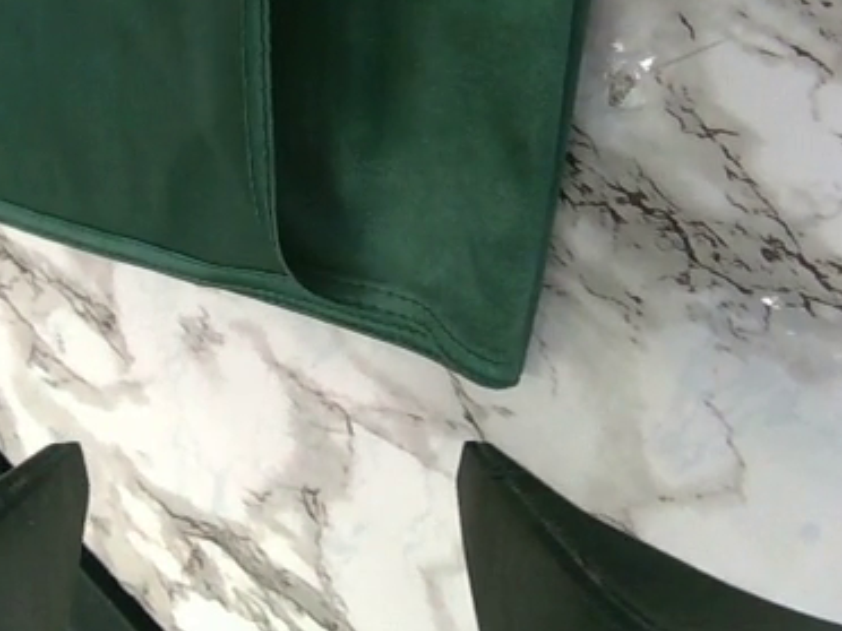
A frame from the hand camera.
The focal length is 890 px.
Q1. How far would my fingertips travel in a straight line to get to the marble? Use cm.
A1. 10.2 centimeters

